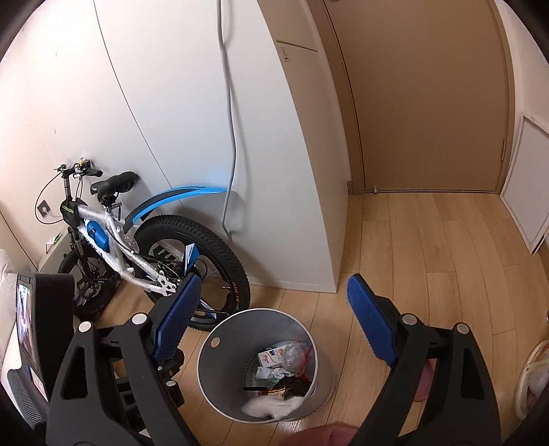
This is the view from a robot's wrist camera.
Seen from the camera, which is farther off, point [361, 254] or point [265, 48]? Point [361, 254]
distance from point [258, 242] to point [282, 63]? [cm] Approx. 44.1 centimetres
point [282, 63] further than 16 centimetres from cam Yes
